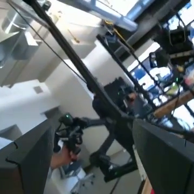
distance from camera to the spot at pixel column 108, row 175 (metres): 0.92
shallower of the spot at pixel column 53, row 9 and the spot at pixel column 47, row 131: spot at pixel column 47, row 131
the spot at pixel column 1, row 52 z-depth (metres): 2.42
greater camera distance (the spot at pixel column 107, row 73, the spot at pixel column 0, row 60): spot at pixel column 107, row 73
